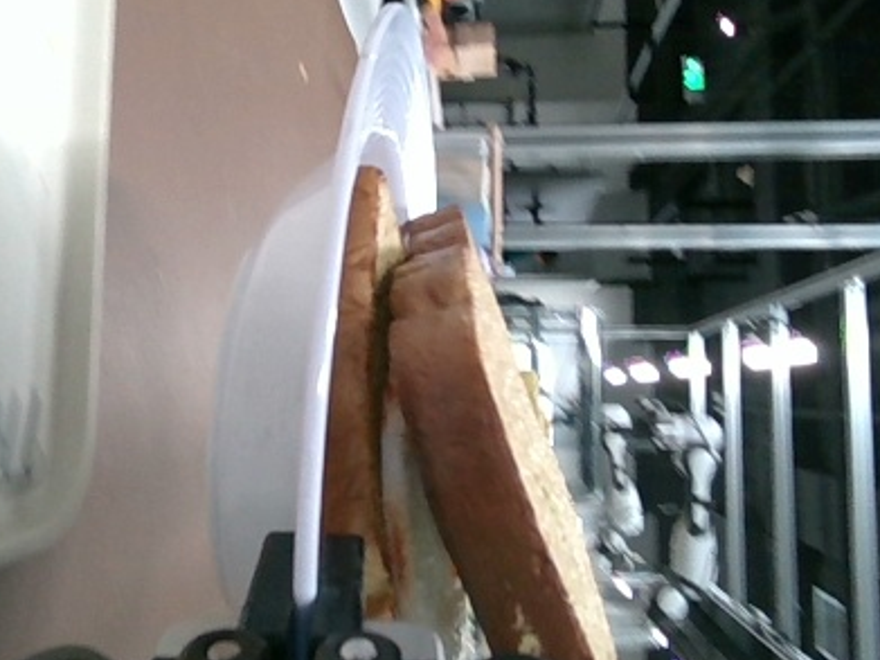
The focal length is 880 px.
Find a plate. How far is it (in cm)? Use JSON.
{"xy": [273, 399], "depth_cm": 16.1}
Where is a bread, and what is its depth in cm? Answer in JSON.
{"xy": [498, 494], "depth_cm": 16.0}
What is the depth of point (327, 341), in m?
0.14
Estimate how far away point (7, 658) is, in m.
0.28
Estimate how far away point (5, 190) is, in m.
0.28
